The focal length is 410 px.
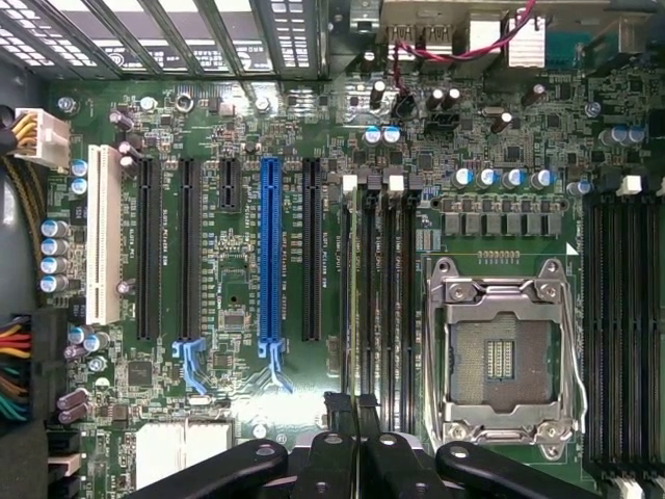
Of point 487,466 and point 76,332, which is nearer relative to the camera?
point 487,466

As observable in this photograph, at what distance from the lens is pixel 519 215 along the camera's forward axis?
20.4 cm

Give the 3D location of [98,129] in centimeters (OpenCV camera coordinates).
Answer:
(-11.9, -6.4, 20.7)

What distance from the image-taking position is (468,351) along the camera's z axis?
0.671 ft

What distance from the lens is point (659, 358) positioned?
8.12 inches

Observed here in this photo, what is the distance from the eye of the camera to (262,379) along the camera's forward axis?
206 millimetres

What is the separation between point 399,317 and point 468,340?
3.6 cm

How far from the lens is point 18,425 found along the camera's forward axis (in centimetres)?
17.3

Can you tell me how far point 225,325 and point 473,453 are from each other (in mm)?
141

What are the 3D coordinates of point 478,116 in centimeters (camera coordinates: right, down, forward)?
(7.5, -7.1, 20.9)

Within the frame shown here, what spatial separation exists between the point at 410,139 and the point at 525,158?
0.196 ft

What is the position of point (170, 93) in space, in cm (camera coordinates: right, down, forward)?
(-8.2, -8.2, 20.8)

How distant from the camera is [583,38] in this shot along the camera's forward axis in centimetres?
19.7

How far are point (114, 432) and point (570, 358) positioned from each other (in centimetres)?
23.3

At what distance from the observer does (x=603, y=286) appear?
0.678 feet

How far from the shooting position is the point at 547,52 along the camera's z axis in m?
0.201

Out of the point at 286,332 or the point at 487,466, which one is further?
the point at 286,332

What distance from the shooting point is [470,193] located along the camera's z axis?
0.681 feet

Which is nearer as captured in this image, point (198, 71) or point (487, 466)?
point (487, 466)

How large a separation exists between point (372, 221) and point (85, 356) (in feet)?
0.521

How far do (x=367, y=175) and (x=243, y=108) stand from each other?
0.235ft
